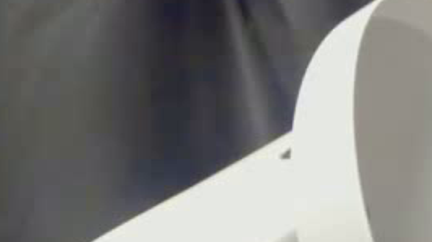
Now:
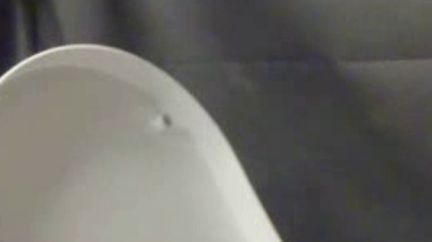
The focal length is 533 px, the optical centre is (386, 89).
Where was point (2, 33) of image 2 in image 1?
[210, 15]
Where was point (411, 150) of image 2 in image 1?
out of view
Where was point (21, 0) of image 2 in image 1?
out of view
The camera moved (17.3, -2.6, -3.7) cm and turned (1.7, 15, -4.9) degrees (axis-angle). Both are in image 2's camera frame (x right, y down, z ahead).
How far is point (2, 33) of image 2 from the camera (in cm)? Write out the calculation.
Same point in image 1: (210, 15)
Lens distortion: too large to triangulate
Depth ~ 59.6 cm
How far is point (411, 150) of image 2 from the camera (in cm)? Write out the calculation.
Same point in image 1: out of view, so can't triangulate
Depth ~ 73.3 cm
